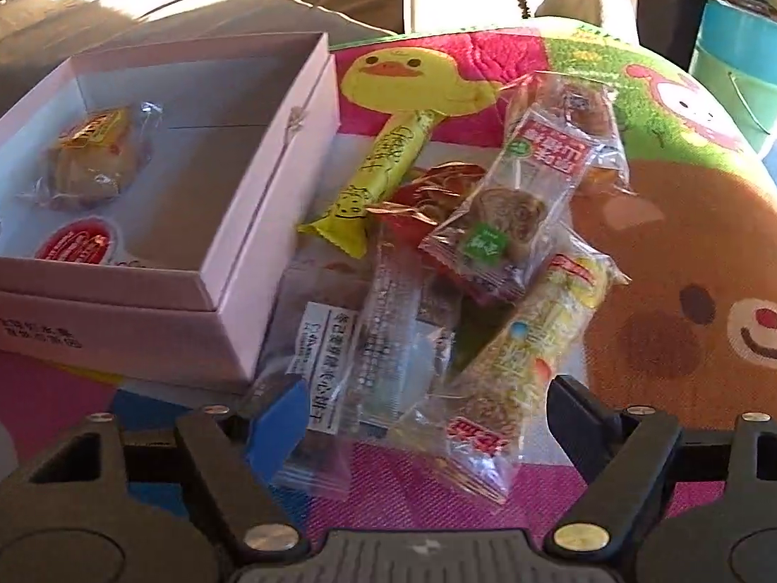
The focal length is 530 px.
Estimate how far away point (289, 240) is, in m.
0.237
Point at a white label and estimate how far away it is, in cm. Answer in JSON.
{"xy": [327, 328], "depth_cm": 20.8}
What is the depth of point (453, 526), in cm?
16.1
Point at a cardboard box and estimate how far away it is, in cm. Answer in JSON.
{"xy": [229, 267], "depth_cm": 17.2}
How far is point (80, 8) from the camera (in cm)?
86.6
